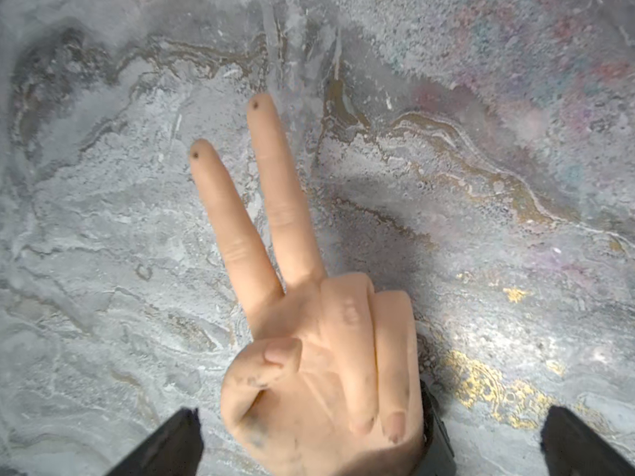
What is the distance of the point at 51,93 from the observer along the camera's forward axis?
0.27 metres

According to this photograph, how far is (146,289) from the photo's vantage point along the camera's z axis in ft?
0.89

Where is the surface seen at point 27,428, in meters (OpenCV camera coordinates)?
(-0.247, 0.154, 0.371)

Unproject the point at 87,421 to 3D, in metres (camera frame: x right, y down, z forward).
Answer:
(-0.179, 0.136, 0.333)

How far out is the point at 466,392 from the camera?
0.621 feet

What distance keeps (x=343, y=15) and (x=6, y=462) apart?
475mm

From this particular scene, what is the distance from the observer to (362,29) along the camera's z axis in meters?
0.17

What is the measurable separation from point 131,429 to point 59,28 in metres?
0.27

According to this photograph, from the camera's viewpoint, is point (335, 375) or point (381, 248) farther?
point (381, 248)

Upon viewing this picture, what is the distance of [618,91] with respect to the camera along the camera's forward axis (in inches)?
5.19

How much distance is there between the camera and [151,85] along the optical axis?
23.1cm

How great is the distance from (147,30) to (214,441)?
250 mm

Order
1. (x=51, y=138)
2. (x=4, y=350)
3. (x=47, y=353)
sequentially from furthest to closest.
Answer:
(x=4, y=350) > (x=47, y=353) > (x=51, y=138)

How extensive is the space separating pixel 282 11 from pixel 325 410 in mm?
178

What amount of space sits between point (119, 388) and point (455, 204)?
278 millimetres

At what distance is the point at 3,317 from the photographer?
34.7cm

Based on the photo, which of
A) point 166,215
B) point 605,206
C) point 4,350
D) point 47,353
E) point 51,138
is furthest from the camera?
point 4,350

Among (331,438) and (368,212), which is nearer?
(331,438)

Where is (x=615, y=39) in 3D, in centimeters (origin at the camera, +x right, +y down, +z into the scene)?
(12.1, -7.5, 12.9)

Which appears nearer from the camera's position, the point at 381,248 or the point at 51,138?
the point at 381,248

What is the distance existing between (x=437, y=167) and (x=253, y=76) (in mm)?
108

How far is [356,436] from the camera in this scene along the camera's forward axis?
0.15 meters

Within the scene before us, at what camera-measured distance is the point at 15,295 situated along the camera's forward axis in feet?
1.09
